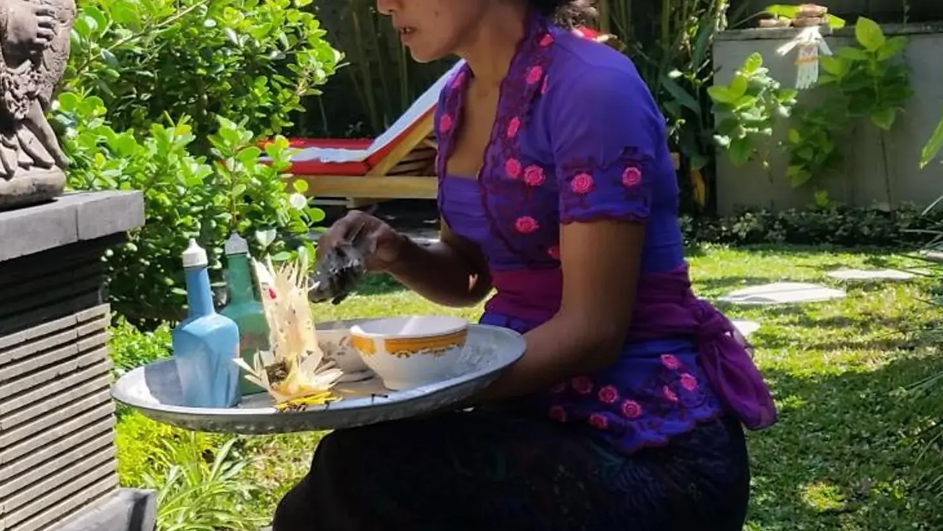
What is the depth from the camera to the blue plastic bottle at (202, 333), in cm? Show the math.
Opposite edges: (195, 240), (194, 407)
Real size across the view ~ 24.7 cm
Apparent size = sqrt((195 - 194)**2 + (407 - 240)**2) = 167 px
Focal length ~ 1460 px
Distance = focal length * real size / apparent size = 1460 * 24.7 / 167 = 215.9 cm
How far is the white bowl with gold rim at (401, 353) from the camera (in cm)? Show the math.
Opposite edges: (350, 339), (468, 327)
Real size across the view ~ 17.2 cm
Apparent size = sqrt((468 - 350)**2 + (339 - 327)**2) = 119 px
Distance = focal length * real size / apparent size = 1460 * 17.2 / 119 = 211.0 cm
